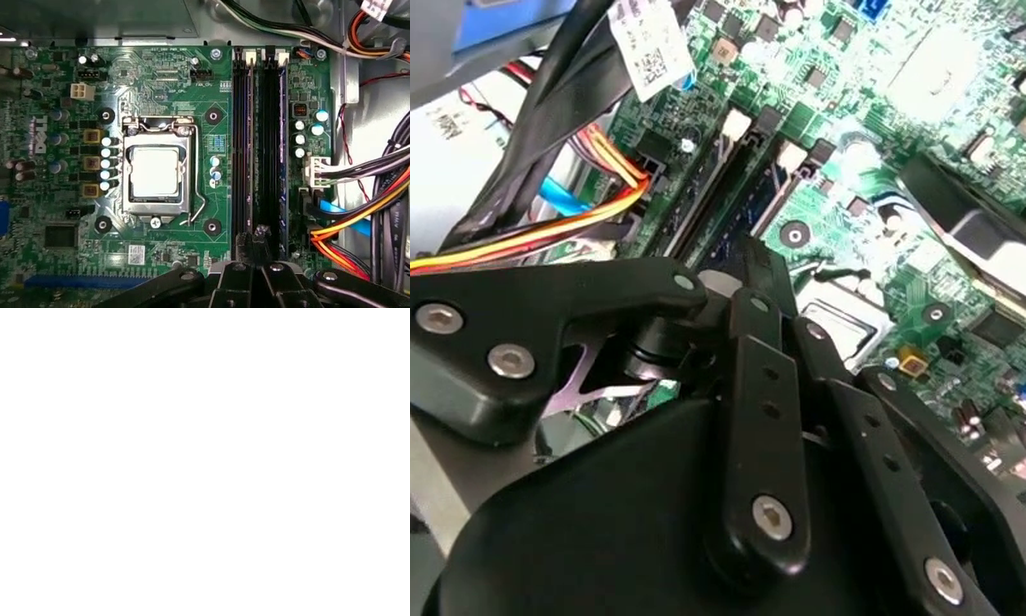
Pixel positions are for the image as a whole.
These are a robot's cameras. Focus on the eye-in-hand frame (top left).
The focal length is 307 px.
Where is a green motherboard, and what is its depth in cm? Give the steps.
Position in the image: (64, 246)
Edges: (13, 176), (230, 176)
Size in pixels = 230 - 13 = 217 px
Real size: about 14.4 cm
Depth = focal length * real size / size in pixels = 307 * 14.4 / 217 = 20.4 cm
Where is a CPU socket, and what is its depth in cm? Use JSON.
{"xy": [157, 172], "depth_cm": 20.5}
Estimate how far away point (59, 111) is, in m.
0.21
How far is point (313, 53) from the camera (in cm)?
20.9
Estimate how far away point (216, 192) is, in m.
0.21
